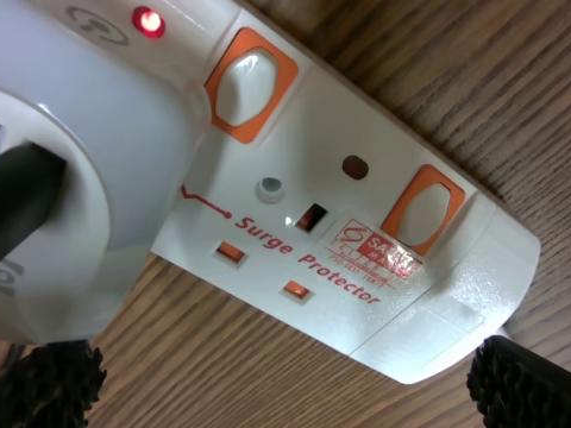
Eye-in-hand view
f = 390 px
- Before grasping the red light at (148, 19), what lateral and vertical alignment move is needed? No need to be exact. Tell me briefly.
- I'd say 3 centimeters to the left and 7 centimeters up.
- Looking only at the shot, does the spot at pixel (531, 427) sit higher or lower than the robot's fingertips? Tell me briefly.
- The spot at pixel (531, 427) is lower in the shot.
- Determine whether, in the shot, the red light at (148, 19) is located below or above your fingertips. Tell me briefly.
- The red light at (148, 19) appears above the fingertips in the shot.
